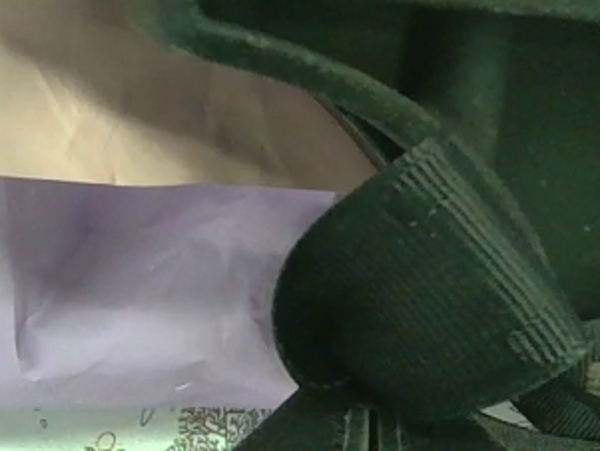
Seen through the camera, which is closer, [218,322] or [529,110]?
[529,110]

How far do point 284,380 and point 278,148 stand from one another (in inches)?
2.91

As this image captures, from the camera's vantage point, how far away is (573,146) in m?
0.12

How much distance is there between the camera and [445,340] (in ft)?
0.28

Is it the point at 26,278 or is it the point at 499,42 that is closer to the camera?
the point at 499,42

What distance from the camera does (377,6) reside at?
10.2 centimetres

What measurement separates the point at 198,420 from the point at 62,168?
0.11m

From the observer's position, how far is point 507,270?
0.08 metres

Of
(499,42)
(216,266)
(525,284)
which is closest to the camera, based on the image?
(525,284)

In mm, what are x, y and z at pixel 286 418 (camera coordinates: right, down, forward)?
(-1, 22, 99)

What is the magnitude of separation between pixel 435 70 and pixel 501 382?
39mm

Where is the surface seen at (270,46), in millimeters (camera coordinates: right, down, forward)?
(-3, -18, 85)

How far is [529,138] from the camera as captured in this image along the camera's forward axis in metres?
0.11

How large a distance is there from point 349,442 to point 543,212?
0.05 meters

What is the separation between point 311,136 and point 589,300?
0.188 feet

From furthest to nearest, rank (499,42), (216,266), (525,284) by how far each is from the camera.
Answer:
(216,266) → (499,42) → (525,284)

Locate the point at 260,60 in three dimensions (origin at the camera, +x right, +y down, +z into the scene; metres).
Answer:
(-0.004, -0.016, 0.085)

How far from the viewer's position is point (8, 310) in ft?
0.65

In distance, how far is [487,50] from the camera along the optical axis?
0.10 m

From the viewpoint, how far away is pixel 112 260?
201 mm

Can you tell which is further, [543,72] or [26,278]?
[26,278]

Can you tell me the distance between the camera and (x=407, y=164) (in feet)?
0.27

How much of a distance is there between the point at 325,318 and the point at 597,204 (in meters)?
0.05
